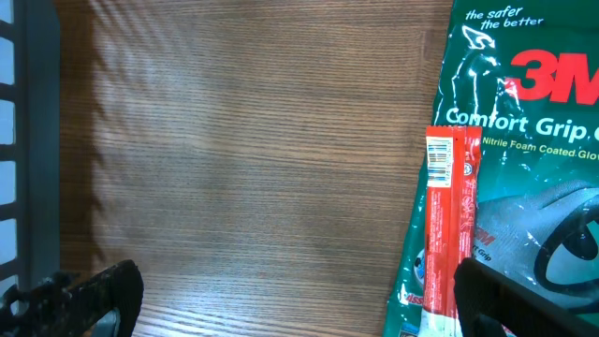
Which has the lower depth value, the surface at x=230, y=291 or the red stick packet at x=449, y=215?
the red stick packet at x=449, y=215
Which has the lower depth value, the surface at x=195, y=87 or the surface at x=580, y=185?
the surface at x=580, y=185
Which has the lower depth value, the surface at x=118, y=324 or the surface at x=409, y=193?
the surface at x=118, y=324
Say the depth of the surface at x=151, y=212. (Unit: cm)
23.3 cm
